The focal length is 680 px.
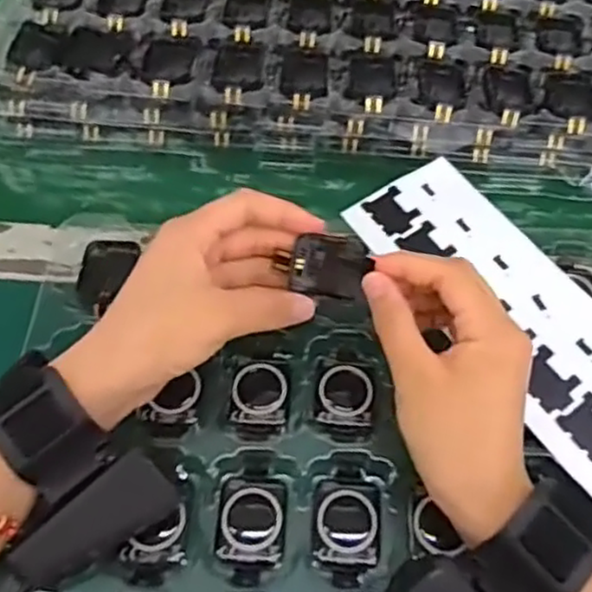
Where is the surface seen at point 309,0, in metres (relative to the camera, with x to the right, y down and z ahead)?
(0.011, -0.225, 0.493)

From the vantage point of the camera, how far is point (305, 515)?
360 millimetres

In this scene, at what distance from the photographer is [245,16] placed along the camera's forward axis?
0.481m

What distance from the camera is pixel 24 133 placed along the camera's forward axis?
1.563 ft

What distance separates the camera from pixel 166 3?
0.481 meters

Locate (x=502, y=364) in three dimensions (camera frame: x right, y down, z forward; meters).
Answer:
(0.090, 0.028, 0.300)

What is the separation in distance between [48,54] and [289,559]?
0.355 meters

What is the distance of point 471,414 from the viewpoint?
30.2 cm

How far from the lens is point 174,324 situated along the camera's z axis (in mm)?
318

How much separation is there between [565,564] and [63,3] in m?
0.464

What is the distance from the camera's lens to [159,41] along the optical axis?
457 millimetres

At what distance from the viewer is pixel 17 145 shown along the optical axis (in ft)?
1.546

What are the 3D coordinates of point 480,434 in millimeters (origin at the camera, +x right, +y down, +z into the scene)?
(79, 57, 301)

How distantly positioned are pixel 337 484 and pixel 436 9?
34.9cm

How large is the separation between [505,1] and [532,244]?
214 mm

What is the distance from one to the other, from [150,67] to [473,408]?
0.987 feet

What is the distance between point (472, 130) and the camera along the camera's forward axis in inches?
17.85

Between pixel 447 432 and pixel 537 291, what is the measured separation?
0.134m
